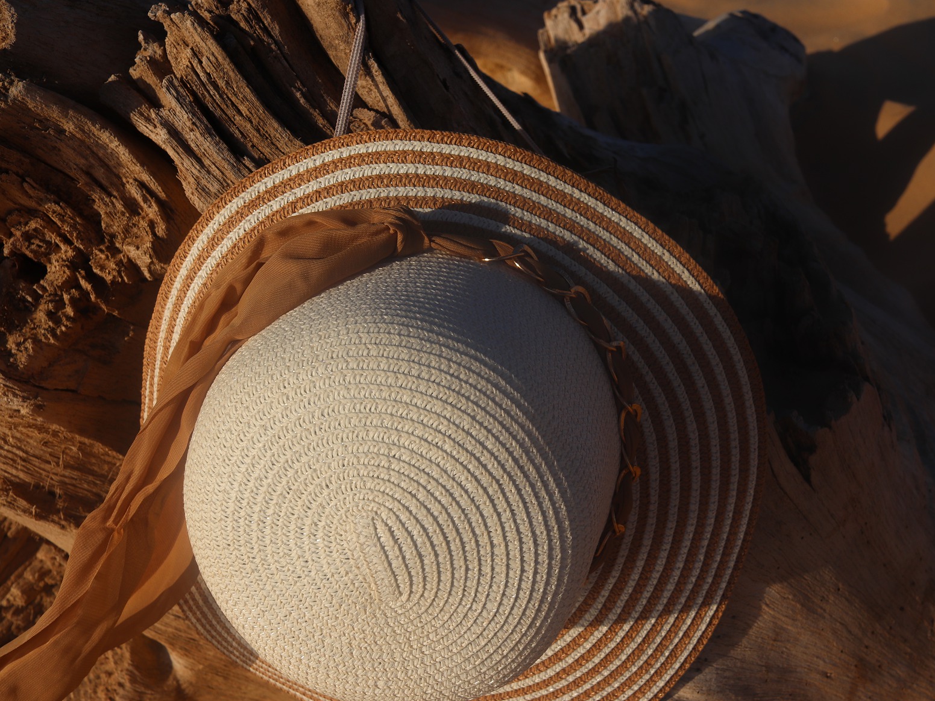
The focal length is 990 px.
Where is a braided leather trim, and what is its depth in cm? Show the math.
Pixel: (597, 337)
Endpoints: (500, 240), (625, 529)
Apparent size = √((625 - 500)² + (529 - 240)²) = 315 px
True size ≈ 13.8 cm
Distance from the camera = focal length · true size / apparent size = 990 · 13.8 / 315 = 43.4 cm
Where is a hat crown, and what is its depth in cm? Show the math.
Pixel: (404, 483)
Endpoints: (289, 677), (529, 281)
Apparent size = √((529 - 289)² + (677 - 281)²) = 463 px
True size ≈ 17.4 cm
Distance from the camera = focal length · true size / apparent size = 990 · 17.4 / 463 = 37.2 cm
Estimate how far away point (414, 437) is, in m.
0.363
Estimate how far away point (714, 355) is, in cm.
47.8
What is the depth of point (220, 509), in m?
0.375
